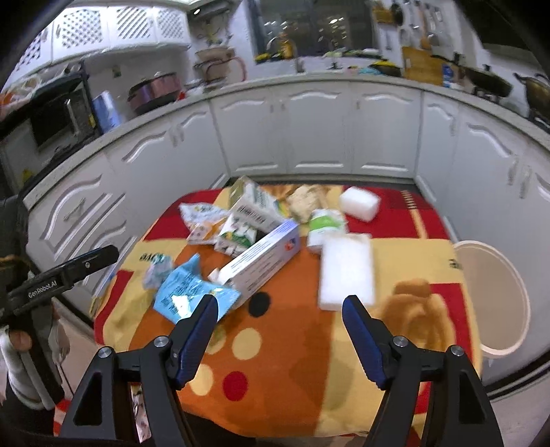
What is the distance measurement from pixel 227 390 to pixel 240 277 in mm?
123

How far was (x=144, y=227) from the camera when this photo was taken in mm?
803

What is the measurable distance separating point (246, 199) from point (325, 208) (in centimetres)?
14.2

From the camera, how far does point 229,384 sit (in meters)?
0.18

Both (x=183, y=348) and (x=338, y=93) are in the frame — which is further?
(x=338, y=93)

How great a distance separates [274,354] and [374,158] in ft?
4.61

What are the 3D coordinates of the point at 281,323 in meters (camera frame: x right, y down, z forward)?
(0.006, 0.086, 0.221)

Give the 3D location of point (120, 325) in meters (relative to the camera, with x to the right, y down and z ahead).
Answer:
(-0.235, 0.122, 0.240)

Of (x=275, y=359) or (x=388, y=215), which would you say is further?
(x=388, y=215)

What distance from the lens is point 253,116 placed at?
3.920ft

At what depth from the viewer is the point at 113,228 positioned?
638 millimetres

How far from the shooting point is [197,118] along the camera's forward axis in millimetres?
1071

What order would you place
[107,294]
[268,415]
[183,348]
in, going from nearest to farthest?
[183,348], [268,415], [107,294]

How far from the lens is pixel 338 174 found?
1.38m

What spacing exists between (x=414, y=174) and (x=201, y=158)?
56.24 inches

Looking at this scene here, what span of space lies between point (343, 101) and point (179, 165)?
1.01 meters

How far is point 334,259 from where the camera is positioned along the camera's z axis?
0.23 meters

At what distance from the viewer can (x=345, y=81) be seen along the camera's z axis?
2.997 ft

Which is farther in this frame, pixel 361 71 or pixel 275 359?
pixel 361 71

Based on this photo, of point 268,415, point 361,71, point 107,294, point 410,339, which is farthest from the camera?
point 361,71

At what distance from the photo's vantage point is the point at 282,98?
1077 mm

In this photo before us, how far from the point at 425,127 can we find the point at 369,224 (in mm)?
1170

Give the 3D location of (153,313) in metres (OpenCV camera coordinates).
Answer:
(-0.174, 0.097, 0.252)
